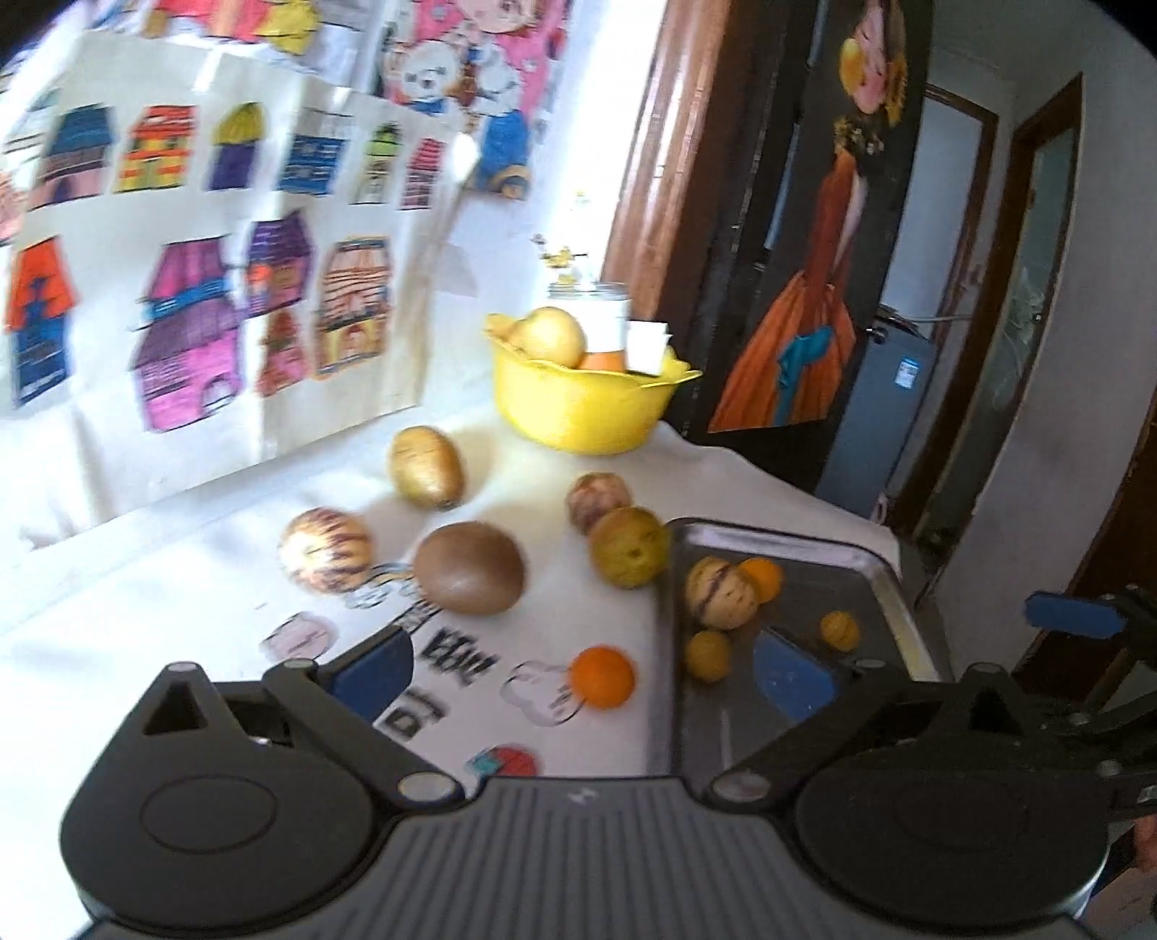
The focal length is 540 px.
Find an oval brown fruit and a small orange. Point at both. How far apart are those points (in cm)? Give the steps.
Oval brown fruit: at (468, 566), depth ≈ 27.6 cm
Small orange: at (600, 674), depth ≈ 25.1 cm
Difference in the image plane ≈ 8.5 cm
Depth difference = 27.6 - 25.1 = 2.5 cm
Distance = sqrt(difference in the image plane^2 + depth difference^2) = sqrt(8.5^2 + 2.5^2) = 8.9 cm
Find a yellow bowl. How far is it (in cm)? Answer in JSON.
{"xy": [568, 409], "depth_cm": 46.4}
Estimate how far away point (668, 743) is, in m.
0.233
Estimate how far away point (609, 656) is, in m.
0.258
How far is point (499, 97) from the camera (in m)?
0.382
